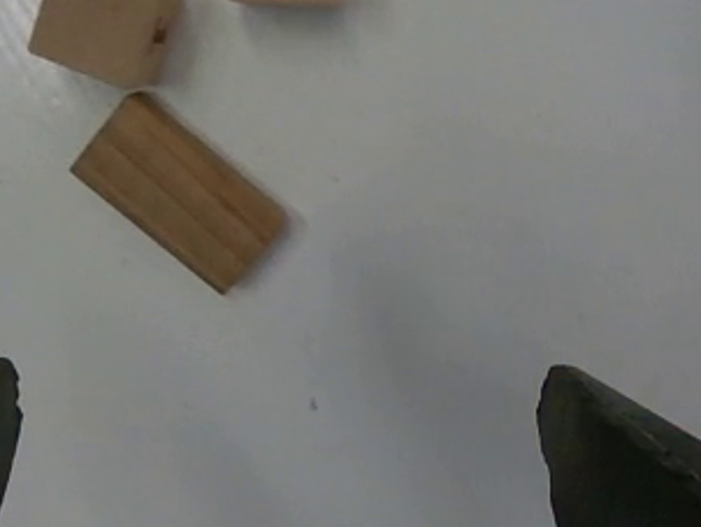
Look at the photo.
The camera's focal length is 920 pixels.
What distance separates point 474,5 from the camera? 26.6 cm.
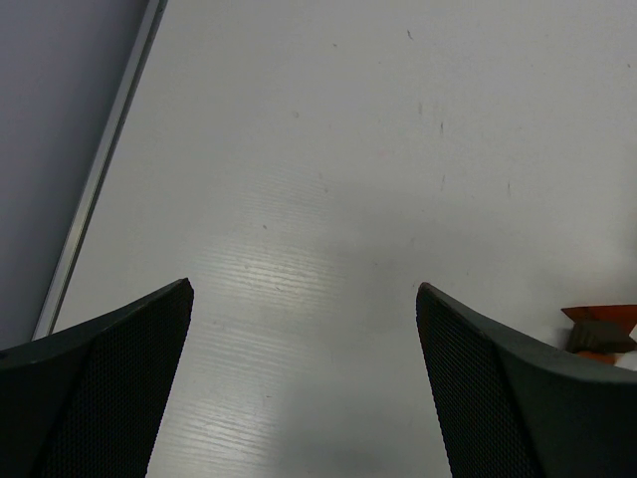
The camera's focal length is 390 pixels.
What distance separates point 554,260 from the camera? 35.5 cm.
